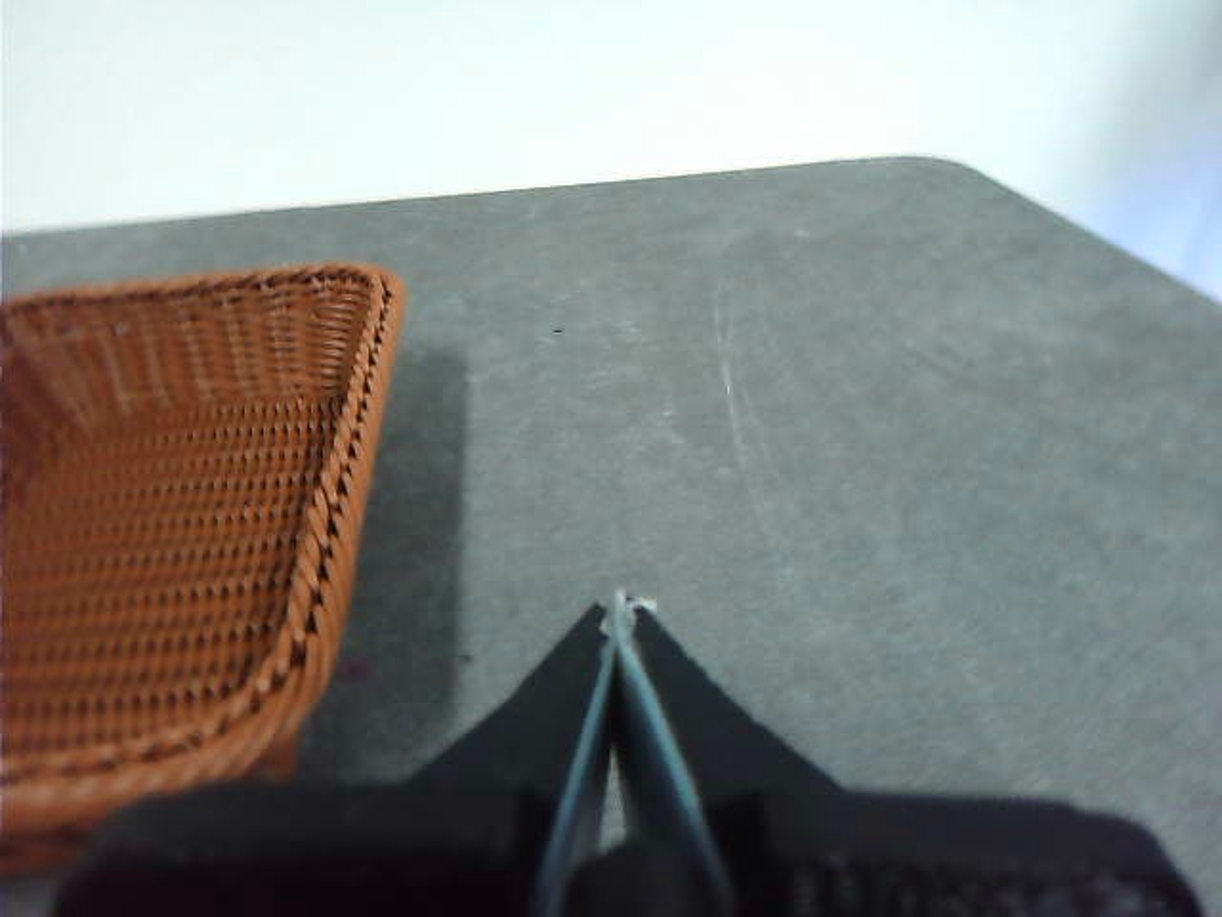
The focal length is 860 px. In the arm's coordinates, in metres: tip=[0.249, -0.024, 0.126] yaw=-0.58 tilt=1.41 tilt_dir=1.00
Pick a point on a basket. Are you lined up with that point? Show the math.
Basket: at (174, 518)
Spot straight below the gripper: below the image
Gap right in the image: about -0.184 m
Gap up in the image: about 0.178 m
Image right, in the arm's axes = (cos(yaw), sin(yaw)) = (cos(-0.58), sin(-0.58)) = (0.836, -0.548)
Image up, in the arm's axes = (-sin(yaw), cos(yaw)) = (0.548, 0.836)
Move = gap right * image right + gap up * image up = -0.184 * (0.836, -0.548) + 0.178 * (0.548, 0.836) = (-0.056, 0.250) m
Goal = tip + move = (0.249, -0.024) + (-0.056, 0.250) = (0.193, 0.226) m
Distance to move = sqrt((-0.056)^2 + 0.250^2) = 0.256 m
Lined up (within 0.02 m)? 0.256 >= 0.02, so no
